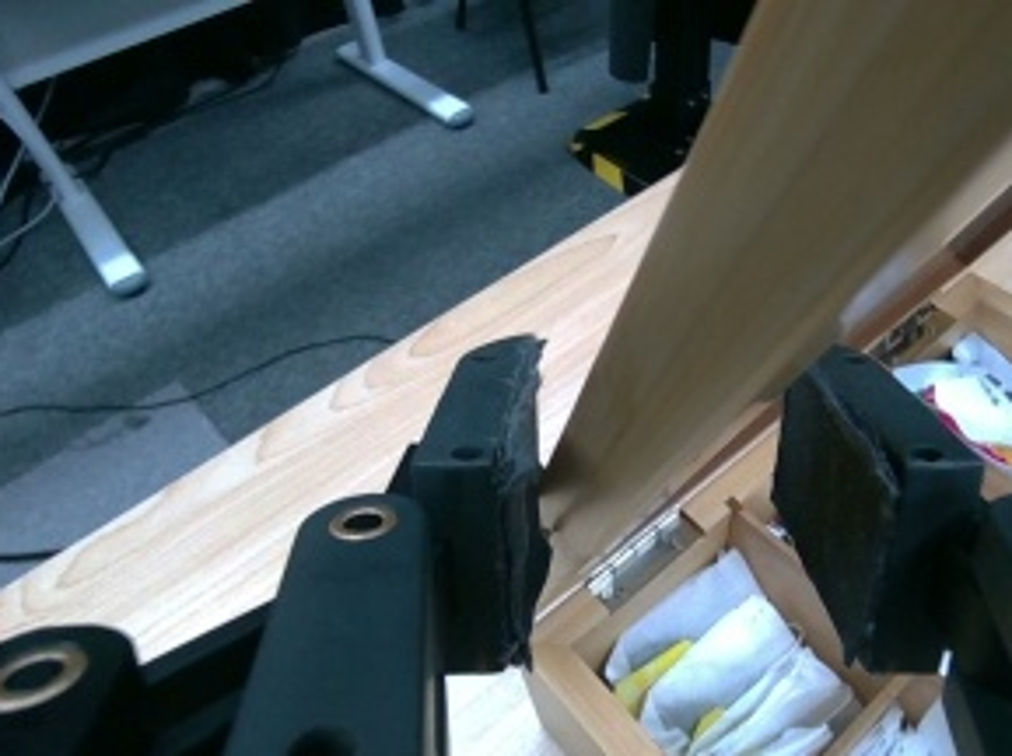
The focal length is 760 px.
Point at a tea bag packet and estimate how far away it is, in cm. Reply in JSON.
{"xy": [747, 642], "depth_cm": 23.7}
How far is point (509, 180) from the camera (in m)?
1.608
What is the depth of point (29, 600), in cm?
31.1
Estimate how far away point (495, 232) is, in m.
1.502
